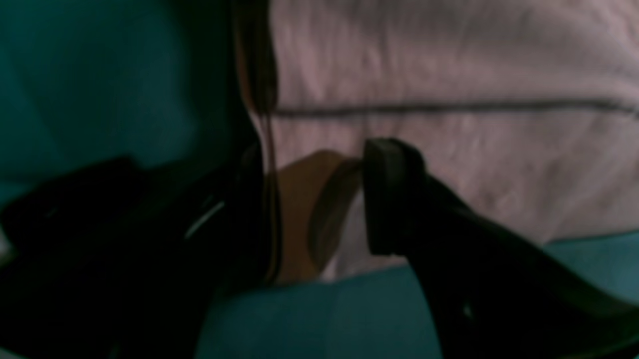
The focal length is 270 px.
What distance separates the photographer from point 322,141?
105 millimetres

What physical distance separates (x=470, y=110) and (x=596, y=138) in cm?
9.1

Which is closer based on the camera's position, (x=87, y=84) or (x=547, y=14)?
(x=87, y=84)

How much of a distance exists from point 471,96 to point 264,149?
101 mm

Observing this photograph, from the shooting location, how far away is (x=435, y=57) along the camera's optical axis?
125 millimetres

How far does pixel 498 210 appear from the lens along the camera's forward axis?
140 millimetres

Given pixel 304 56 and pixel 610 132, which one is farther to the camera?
pixel 610 132

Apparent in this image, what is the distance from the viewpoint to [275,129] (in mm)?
101

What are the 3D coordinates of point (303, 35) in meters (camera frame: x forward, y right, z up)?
(0.105, -0.008, 0.057)

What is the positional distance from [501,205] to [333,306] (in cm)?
10.1

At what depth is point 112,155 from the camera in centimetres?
8.7

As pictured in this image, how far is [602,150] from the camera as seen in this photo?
15.8 centimetres

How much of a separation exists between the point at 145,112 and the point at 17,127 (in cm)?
3.5

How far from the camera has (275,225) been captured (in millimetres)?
99

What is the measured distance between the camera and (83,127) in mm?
85

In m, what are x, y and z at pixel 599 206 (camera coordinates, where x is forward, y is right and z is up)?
(0.160, 0.165, -0.014)

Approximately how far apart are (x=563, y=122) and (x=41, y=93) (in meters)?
0.23

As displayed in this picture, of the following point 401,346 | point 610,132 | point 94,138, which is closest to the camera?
point 94,138

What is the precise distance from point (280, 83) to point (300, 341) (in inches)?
3.94

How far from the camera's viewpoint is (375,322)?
115 millimetres

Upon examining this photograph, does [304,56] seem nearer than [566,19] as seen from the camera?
Yes

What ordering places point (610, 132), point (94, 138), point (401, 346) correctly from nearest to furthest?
1. point (94, 138)
2. point (401, 346)
3. point (610, 132)

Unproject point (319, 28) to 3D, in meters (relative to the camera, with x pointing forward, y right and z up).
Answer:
(0.107, -0.002, 0.061)
